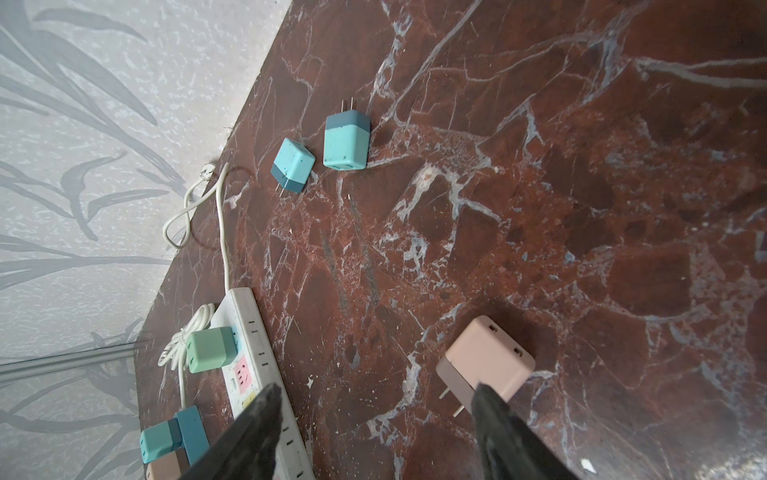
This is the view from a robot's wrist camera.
[request] If someone behind the camera can't find the green plug @ (211, 349), should I say check to the right or left of the matching plug @ (347, 125)?
[reply] left
[request] Which word wrongly describes where the matching plug @ (347, 125) is relative to the green plug @ (211, 349), left or right?
[reply] left
[request] Seen from the wrist camera, if the arm fetches the white plastic power strip @ (251, 372) and brings it back to the gripper's starting point, is the trip back a move to the left?
[reply] no
